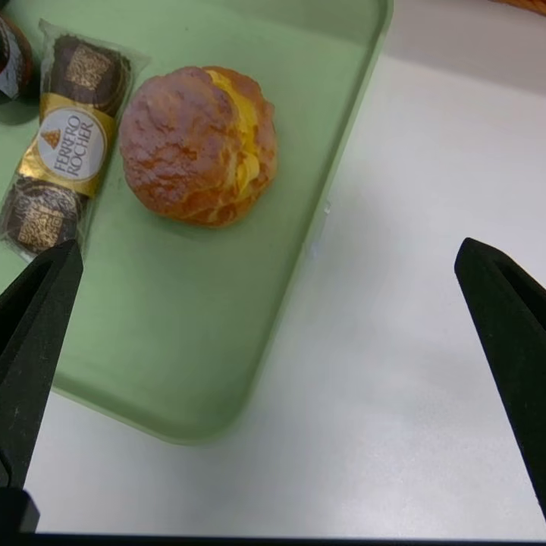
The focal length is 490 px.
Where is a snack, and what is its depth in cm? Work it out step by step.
Pixel: (199, 142)
Endpoints: (119, 147), (277, 147)
Span in pixels = 277 - 119 = 158 px
True span: about 7.3 cm
Depth = focal length * true span / span in pixels = 490 * 7.3 / 158 = 22.6 cm
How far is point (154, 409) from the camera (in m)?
0.254
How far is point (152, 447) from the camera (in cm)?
25.3
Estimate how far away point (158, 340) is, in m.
0.258
